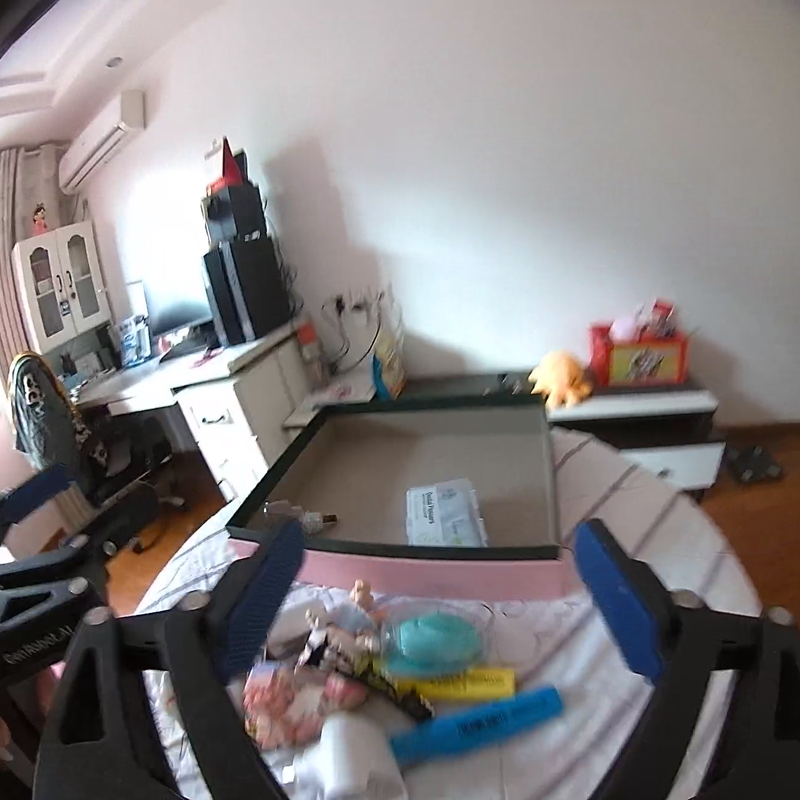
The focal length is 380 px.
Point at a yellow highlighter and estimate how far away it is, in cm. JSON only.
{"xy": [463, 684], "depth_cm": 19.7}
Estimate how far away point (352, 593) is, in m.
0.263
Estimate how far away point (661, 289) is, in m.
1.192
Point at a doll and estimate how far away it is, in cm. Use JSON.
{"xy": [362, 594], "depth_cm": 25.3}
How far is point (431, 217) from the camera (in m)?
1.227
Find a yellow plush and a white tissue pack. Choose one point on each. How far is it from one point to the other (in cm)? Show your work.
Yellow plush: pixel (562, 376), depth ≈ 113.0 cm
White tissue pack: pixel (445, 511), depth ≈ 31.1 cm
Difference across the image ≈ 43.8 cm
Depth difference = 113.0 − 31.1 = 81.9 cm
Straight-line distance = √(difference across the image² + depth difference²) = √(43.8² + 81.9²) = 92.9 cm
